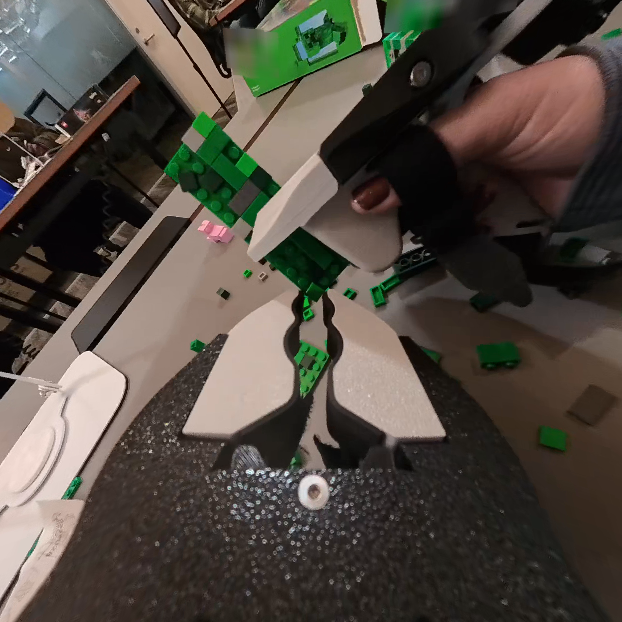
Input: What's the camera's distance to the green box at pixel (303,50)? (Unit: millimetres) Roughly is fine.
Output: 442 millimeters
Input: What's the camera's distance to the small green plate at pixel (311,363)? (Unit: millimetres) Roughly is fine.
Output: 183 millimeters
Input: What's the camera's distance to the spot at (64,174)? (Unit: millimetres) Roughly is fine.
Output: 1219 millimeters
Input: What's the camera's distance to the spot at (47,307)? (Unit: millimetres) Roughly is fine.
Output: 2855 millimeters
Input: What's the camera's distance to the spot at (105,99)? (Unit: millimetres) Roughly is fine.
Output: 1402 millimeters
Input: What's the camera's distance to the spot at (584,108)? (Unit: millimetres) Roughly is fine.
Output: 84 millimeters
